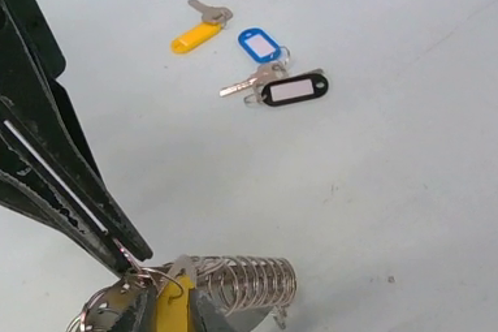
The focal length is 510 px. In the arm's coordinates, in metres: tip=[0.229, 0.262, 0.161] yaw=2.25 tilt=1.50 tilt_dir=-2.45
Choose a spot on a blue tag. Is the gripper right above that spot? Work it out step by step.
Blue tag: pixel (254, 39)
Spot straight below the gripper: (179, 313)
Offset right in the picture ≈ 0.036 m
Offset up in the picture ≈ 0.301 m
Picture right, in the arm's axes = (cos(yaw), sin(yaw)) = (cos(2.25), sin(2.25)) = (-0.628, 0.778)
Picture up, in the arm's axes = (-sin(yaw), cos(yaw)) = (-0.778, -0.628)
Move = offset right * picture right + offset up * picture up = 0.036 * (-0.628, 0.778) + 0.301 * (-0.778, -0.628) = (-0.257, -0.161) m
New position = tip + move = (0.229, 0.262) + (-0.257, -0.161) = (-0.028, 0.101) m
Length of the move = sqrt((-0.257)^2 + (-0.161)^2) = 0.303 m
Lined up (within 0.02 m)? 0.303 >= 0.02, so no
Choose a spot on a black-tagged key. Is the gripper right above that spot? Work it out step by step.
Black-tagged key: pixel (306, 87)
Spot straight below the gripper: (179, 313)
Offset right in the picture ≈ 0.067 m
Offset up in the picture ≈ 0.233 m
Picture right, in the arm's axes = (cos(yaw), sin(yaw)) = (cos(2.25), sin(2.25)) = (-0.628, 0.778)
Picture up, in the arm's axes = (-sin(yaw), cos(yaw)) = (-0.778, -0.628)
Move = offset right * picture right + offset up * picture up = 0.067 * (-0.628, 0.778) + 0.233 * (-0.778, -0.628) = (-0.223, -0.094) m
New position = tip + move = (0.229, 0.262) + (-0.223, -0.094) = (0.006, 0.168) m
Length of the move = sqrt((-0.223)^2 + (-0.094)^2) = 0.242 m
Lined up (within 0.02 m)? 0.242 >= 0.02, so no
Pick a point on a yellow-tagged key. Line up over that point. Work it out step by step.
Yellow-tagged key: pixel (213, 16)
Spot straight below the gripper: (179, 313)
Offset right in the picture ≈ 0.005 m
Offset up in the picture ≈ 0.343 m
Picture right, in the arm's axes = (cos(yaw), sin(yaw)) = (cos(2.25), sin(2.25)) = (-0.628, 0.778)
Picture up, in the arm's axes = (-sin(yaw), cos(yaw)) = (-0.778, -0.628)
Move = offset right * picture right + offset up * picture up = 0.005 * (-0.628, 0.778) + 0.343 * (-0.778, -0.628) = (-0.270, -0.212) m
New position = tip + move = (0.229, 0.262) + (-0.270, -0.212) = (-0.041, 0.050) m
Length of the move = sqrt((-0.270)^2 + (-0.212)^2) = 0.343 m
Already lined up (within 0.02 m)? 0.343 >= 0.02, so no
